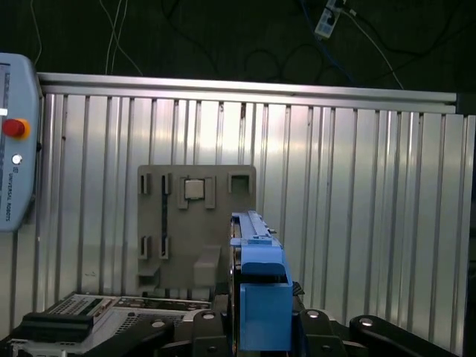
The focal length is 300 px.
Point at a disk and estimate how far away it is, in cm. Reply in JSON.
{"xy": [256, 256], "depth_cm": 12.2}
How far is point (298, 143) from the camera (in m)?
0.528
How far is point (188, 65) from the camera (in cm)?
135.8
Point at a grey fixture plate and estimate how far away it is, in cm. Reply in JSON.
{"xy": [196, 222], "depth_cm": 51.9}
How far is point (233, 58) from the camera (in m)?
1.356
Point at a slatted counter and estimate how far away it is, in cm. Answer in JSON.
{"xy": [357, 208], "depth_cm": 52.8}
